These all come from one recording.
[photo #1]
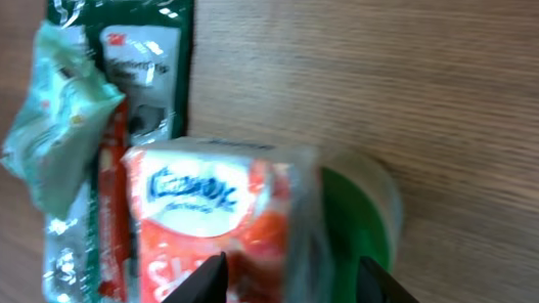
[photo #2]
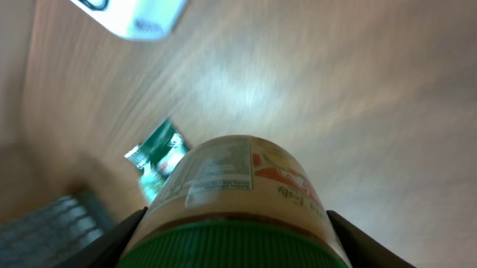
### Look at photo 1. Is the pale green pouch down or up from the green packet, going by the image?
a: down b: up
a

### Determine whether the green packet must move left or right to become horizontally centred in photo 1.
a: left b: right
b

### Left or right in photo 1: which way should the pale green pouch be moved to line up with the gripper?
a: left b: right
b

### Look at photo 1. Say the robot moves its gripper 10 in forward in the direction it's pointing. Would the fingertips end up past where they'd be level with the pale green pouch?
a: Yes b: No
a

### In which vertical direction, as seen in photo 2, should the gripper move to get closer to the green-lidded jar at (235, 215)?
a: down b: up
b

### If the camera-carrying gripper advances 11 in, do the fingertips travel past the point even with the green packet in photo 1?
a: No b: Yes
b

